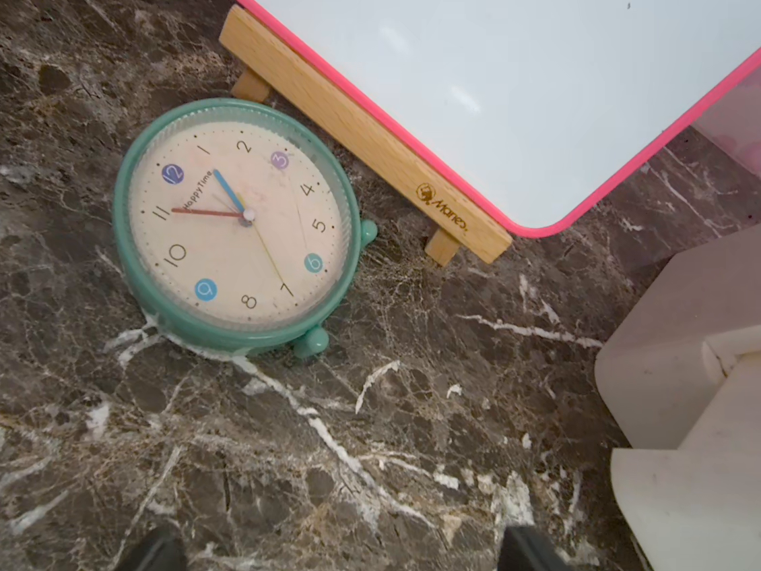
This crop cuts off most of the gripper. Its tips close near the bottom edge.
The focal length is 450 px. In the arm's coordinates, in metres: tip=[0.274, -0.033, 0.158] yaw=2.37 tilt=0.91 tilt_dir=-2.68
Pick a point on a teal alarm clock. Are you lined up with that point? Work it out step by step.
Teal alarm clock: pixel (242, 236)
Going straight down, the gripper lands at: (227, 509)
Offset right in the image ≈ -0.008 m, after correcting for the viewing angle (in raw pixels, the point is right of the landing spot)
Offset up in the image ≈ 0.119 m
Image right, in the arm's axes = (cos(yaw), sin(yaw)) = (cos(2.37), sin(2.37)) = (-0.717, 0.697)
Image up, in the arm's axes = (-sin(yaw), cos(yaw)) = (-0.697, -0.717)
Move = offset right × image right + offset up × image up = -0.008 × (-0.717, 0.697) + 0.119 × (-0.697, -0.717) = (-0.077, -0.091) m
New position = tip + move = (0.274, -0.033) + (-0.077, -0.091) = (0.197, -0.124) m
Distance to move = √((-0.077)² + (-0.091)²) = 0.119 m
Lined up (within 0.02 m)? 0.119 ≥ 0.02, so no
